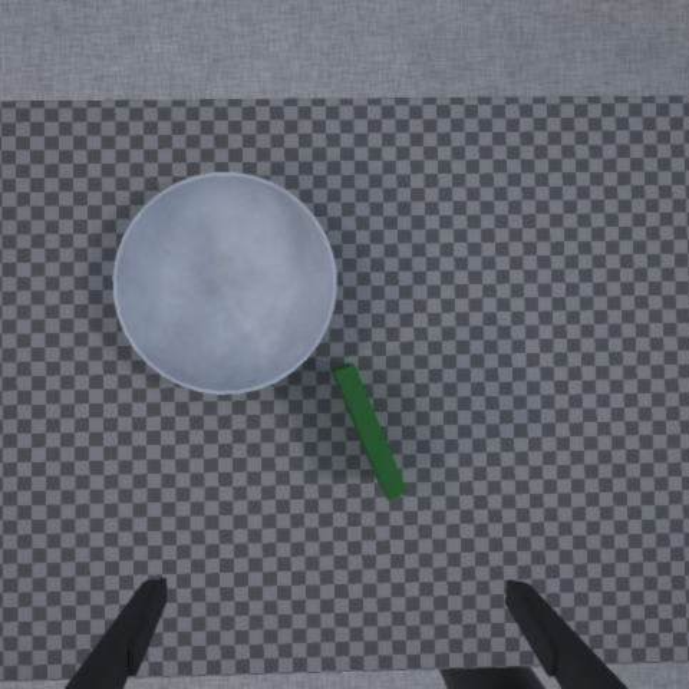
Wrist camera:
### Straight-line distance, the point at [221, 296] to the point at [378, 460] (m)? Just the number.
0.20

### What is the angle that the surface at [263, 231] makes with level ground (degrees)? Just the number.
30

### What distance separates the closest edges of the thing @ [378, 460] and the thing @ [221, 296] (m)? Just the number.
0.02

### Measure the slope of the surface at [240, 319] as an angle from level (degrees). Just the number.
0

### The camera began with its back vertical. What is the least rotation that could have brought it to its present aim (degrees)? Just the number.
86

